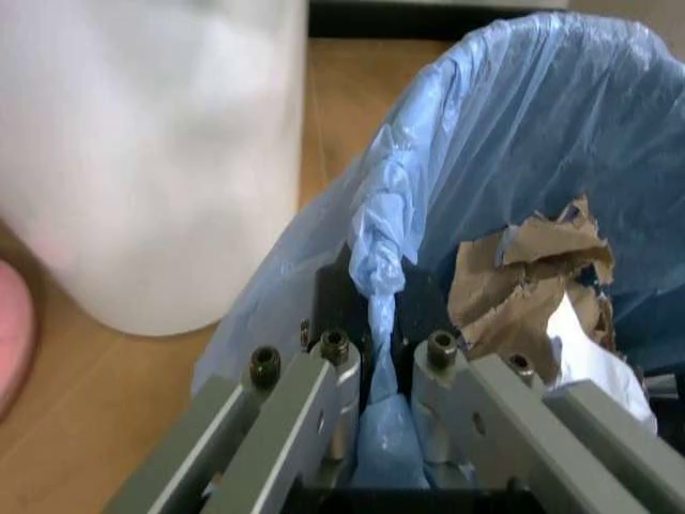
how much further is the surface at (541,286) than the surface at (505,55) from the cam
Roughly 55 millimetres
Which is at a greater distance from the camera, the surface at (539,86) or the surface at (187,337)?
The surface at (187,337)
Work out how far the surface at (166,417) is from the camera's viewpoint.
Roughly 409 millimetres
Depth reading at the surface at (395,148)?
Roughly 124 millimetres
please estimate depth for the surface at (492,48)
Roughly 146 millimetres
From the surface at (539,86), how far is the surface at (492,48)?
Roughly 35 millimetres
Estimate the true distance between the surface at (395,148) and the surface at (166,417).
Roughly 401 millimetres
